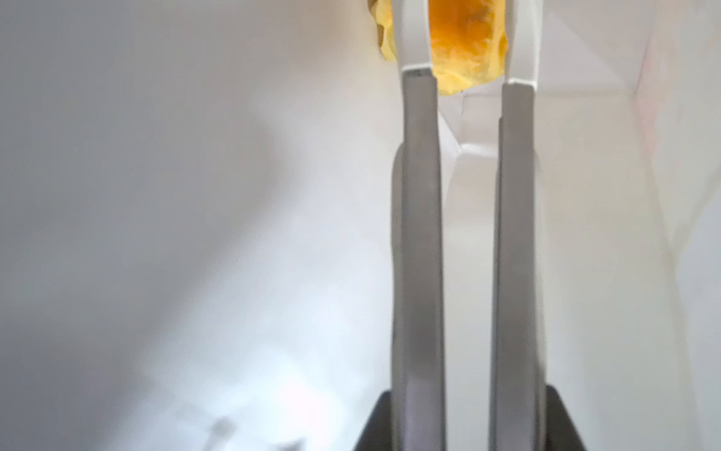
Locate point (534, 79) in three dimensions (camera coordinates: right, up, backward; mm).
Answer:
(37, 29, -83)

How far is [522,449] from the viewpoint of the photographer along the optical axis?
0.071 metres

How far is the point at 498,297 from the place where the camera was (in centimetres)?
7.6

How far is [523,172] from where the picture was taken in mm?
78

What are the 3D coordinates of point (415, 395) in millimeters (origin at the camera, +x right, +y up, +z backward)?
(10, -26, -75)

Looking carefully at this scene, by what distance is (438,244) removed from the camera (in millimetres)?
77

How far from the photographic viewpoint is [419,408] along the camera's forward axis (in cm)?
7.5

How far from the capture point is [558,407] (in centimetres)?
7.7

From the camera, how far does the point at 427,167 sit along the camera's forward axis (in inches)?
3.09

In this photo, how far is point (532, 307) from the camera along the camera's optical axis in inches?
2.93

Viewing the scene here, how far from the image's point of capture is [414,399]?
0.075m
